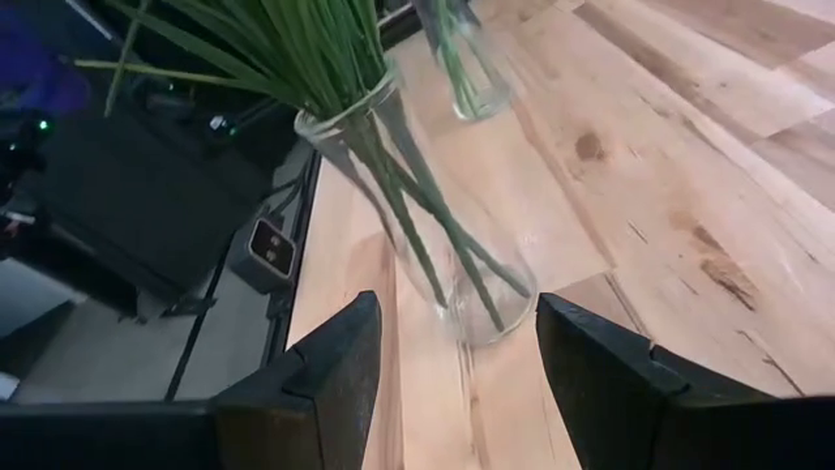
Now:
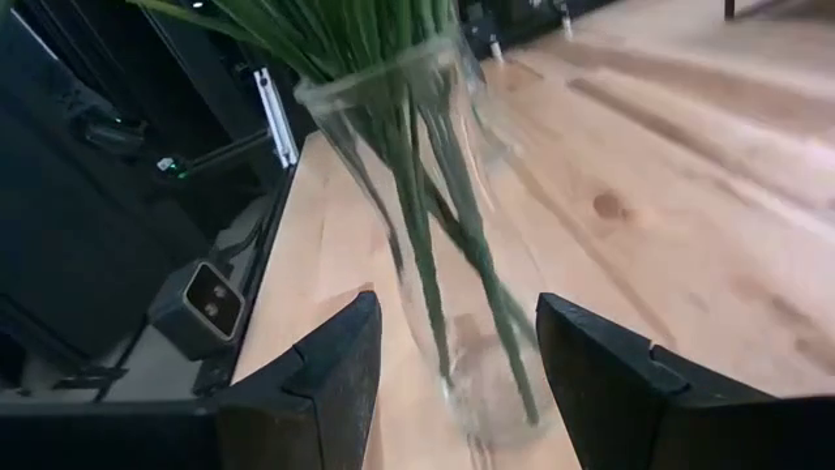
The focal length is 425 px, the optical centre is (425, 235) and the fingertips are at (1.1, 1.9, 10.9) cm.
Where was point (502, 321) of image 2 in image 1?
[466, 261]
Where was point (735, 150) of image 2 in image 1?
[707, 85]
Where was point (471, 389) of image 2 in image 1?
[463, 308]
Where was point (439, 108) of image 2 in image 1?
[396, 119]
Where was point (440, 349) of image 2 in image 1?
[433, 284]
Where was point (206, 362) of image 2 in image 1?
[273, 294]
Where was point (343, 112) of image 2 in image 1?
[336, 138]
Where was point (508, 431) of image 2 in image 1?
[485, 336]
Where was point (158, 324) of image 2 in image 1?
[233, 268]
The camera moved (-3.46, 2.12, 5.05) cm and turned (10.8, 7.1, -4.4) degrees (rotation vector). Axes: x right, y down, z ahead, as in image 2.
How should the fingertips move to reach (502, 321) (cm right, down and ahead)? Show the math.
In image 1: (466, 261)
Lens distortion: small
Corrected for the turn = (466, 261) rotated by (-10.8, -7.1, 4.4) degrees = (408, 344)
Shift in x = 408 - 502 = -94 px
Pixels from centre = 408 - 425 = -17 px
Depth = (focal length * move right - pixels from centre * move ahead) / shift = (425 * (-3.46) - (-17) * 5.05) / (-94) = (-1470.5 - (-85.85)) / (-94) = -1384.65 / (-94) = 14.7 cm
Right of the camera = (x - centre x) * depth / focal length = (502 - 425) * 14.7 / 425 = 2.7 cm
Down from the camera = (y - centre y) * depth / focal length = (321 - 235) * 14.7 / 425 = 3.0 cm
Offset = (right, down, depth) - fingertips = (2.7, 3.0, 14.7) - (1.1, 1.9, 10.9) = (1.6, 1.1, 3.8) cm
Would the fingertips close on that exact spot? no
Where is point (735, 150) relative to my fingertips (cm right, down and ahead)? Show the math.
In image 1: (707, 85)
Lens distortion: small
Corrected for the turn = (707, 85) rotated by (-10.8, -7.1, 4.4) degrees = (634, 195)
Shift in x = 634 - 735 = -101 px
Pixels from centre = 634 - 425 = 209 px
Depth = (focal length * move right - pixels from centre * move ahead) / shift = (425 * (-3.46) - 209 * 5.05) / (-101) = (-1470.5 - 1055.45) / (-101) = -2525.95 / (-101) = 25.0 cm
Right of the camera: about 18.5 cm
Down from the camera: about -5.0 cm
Offset = (right, down, depth) - fingertips = (18.5, -5.0, 25.0) - (1.1, 1.9, 10.9) = (17.4, -6.9, 14.1) cm
Would the fingertips close on that exact spot? no
